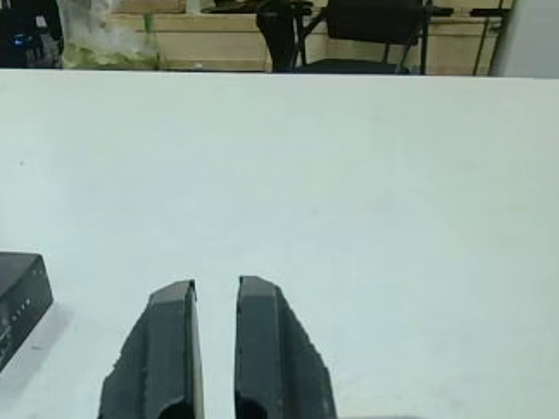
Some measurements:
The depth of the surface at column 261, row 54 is 2746 mm.
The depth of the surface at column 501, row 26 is 2737 mm.
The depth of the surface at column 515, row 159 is 424 mm.
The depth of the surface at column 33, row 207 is 326 mm.
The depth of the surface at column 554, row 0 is 2441 mm.
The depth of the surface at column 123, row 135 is 468 mm.
